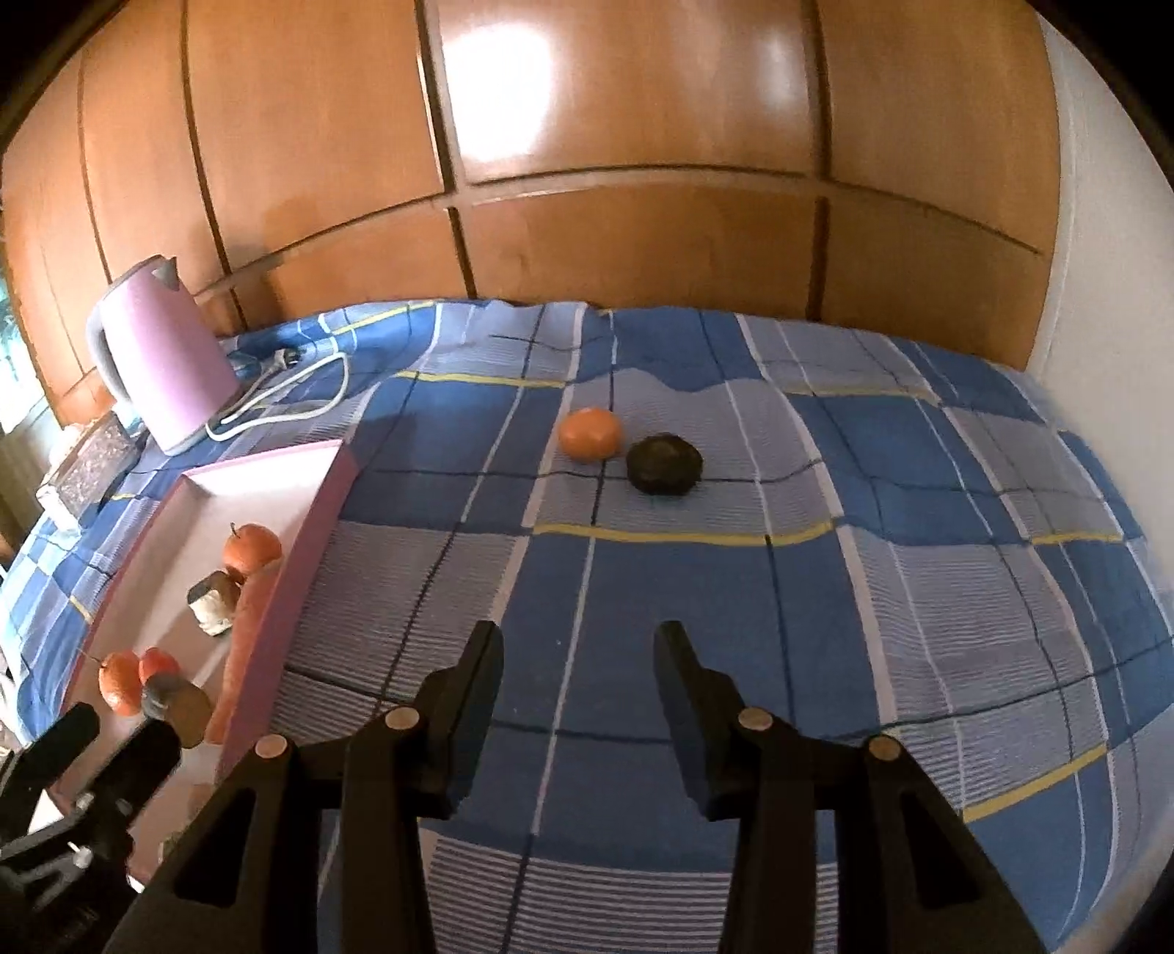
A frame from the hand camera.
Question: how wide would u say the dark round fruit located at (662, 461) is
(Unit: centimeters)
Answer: 4.2 cm

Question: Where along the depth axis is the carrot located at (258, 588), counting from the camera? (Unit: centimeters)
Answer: 18.5 cm

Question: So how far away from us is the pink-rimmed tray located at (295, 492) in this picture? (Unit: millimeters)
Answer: 281 mm

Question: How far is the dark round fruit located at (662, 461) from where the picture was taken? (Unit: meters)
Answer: 0.244 m

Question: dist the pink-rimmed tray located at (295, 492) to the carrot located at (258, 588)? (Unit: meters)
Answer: 0.118 m

